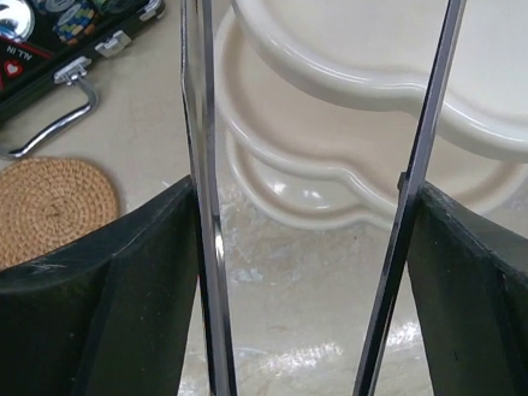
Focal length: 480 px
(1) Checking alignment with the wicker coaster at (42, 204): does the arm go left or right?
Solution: Left
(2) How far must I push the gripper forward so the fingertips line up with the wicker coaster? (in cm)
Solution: 13.1 cm
